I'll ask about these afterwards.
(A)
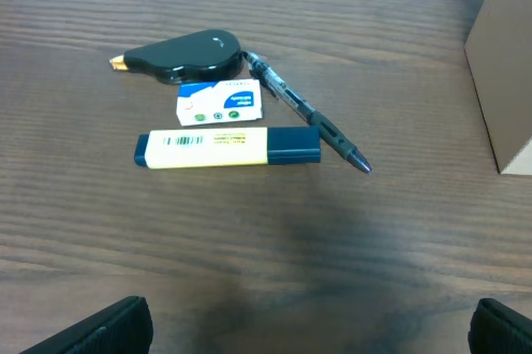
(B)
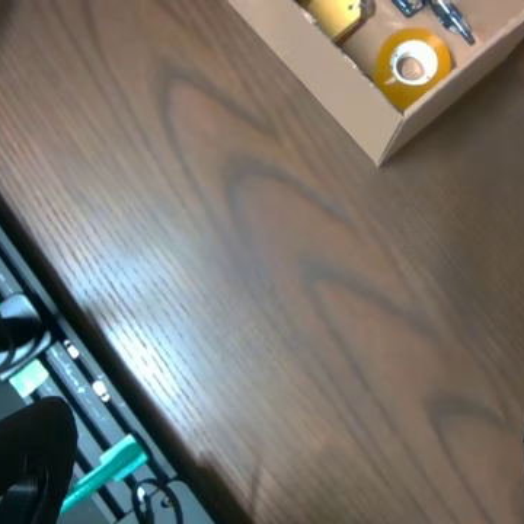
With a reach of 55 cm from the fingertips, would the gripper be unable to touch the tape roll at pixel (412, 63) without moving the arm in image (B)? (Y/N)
N
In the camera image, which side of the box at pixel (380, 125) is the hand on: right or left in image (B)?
Left
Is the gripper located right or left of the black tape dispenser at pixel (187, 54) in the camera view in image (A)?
Right
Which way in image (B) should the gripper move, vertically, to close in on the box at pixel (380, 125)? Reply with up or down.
Up
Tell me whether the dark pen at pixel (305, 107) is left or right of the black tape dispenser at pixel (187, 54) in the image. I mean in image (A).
Right
